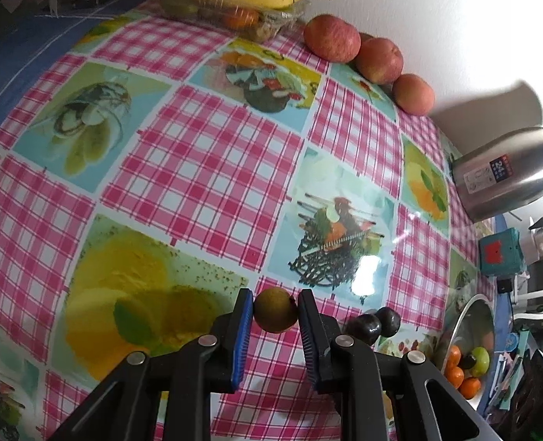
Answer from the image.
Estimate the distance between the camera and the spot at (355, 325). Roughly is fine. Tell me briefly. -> About 15 centimeters from the camera.
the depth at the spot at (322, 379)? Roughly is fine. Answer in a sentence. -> The depth is 6 centimeters.
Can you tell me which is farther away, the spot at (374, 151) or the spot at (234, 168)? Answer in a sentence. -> My answer is the spot at (374, 151).
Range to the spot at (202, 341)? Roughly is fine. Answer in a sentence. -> That's 7 centimeters.
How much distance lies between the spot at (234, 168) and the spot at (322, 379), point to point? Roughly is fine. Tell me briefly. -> About 15 centimeters apart.
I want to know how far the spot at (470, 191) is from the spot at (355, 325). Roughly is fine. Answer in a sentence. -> I'd say 33 centimeters.
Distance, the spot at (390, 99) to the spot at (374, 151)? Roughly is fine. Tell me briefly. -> Around 15 centimeters, point to point.
